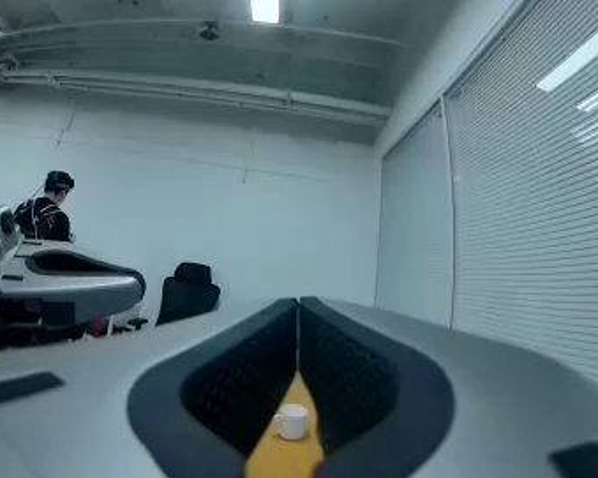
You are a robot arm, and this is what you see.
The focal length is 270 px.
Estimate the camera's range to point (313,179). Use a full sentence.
The z-distance from the camera to point (313,179) is 275.3 cm.
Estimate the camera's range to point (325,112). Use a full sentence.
The z-distance from the camera to point (325,112) is 237.2 cm.
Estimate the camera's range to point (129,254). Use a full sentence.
The z-distance from the camera to point (129,254) is 254.7 cm.
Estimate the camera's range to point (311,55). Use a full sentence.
The z-distance from the camera to point (311,55) is 221.4 cm.
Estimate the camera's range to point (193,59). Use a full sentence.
The z-distance from the camera to point (193,59) is 248.5 cm.
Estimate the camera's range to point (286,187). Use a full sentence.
The z-distance from the camera to point (286,187) is 272.5 cm.
